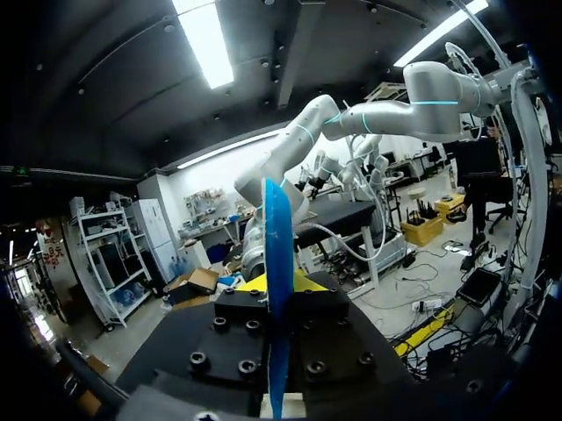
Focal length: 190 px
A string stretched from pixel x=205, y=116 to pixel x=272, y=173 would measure 429 cm.
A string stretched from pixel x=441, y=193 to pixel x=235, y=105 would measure 490 cm.
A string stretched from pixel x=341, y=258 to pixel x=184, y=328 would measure 179 cm.
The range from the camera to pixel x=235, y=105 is 378 cm.
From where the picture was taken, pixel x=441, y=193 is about 275 cm away.
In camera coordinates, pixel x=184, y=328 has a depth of 45 cm.
